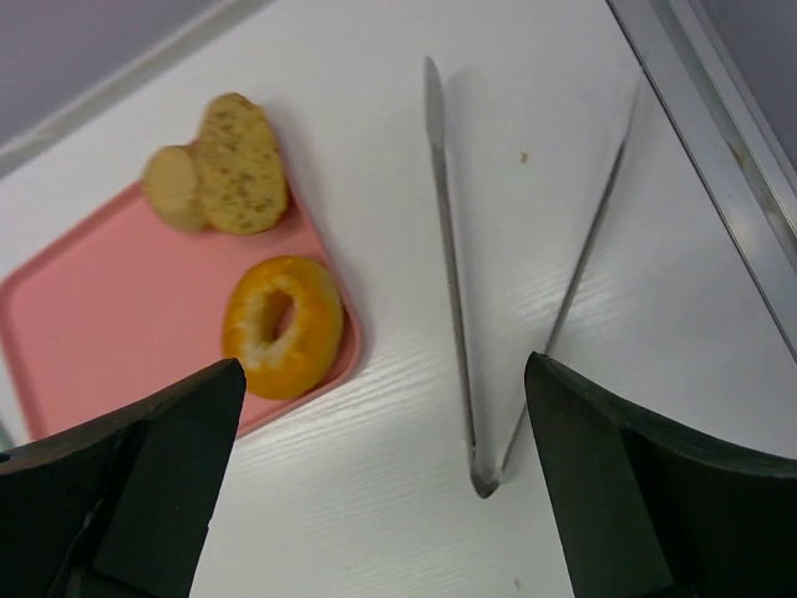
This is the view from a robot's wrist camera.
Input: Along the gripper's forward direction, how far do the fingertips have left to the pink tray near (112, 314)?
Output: About 17.0 cm.
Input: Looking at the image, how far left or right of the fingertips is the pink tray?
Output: It's 23.1 cm to the left.
